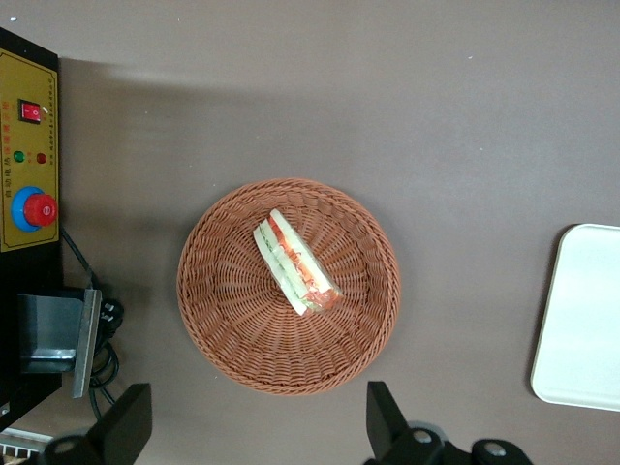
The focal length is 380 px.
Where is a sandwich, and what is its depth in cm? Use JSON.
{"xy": [293, 263], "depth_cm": 43.8}
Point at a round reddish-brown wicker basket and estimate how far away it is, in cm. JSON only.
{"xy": [223, 329], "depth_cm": 53.5}
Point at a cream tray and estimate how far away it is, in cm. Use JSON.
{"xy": [581, 320], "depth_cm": 53.1}
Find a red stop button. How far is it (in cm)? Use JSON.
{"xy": [29, 208], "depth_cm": 46.6}
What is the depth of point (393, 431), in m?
0.11
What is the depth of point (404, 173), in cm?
51.8
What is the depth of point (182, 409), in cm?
58.1
